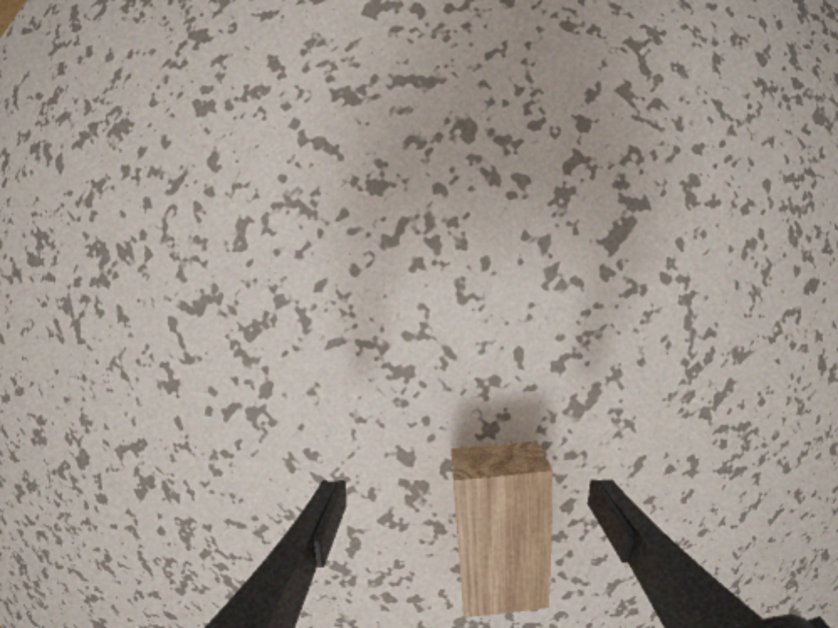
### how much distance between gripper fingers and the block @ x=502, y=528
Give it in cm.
Approx. 3 cm.

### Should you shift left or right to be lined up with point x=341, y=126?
Left.

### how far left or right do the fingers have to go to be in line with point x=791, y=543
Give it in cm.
18 cm right.

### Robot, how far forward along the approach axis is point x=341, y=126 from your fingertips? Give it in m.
Approx. 0.04 m.

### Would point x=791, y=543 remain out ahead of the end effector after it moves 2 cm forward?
Yes.

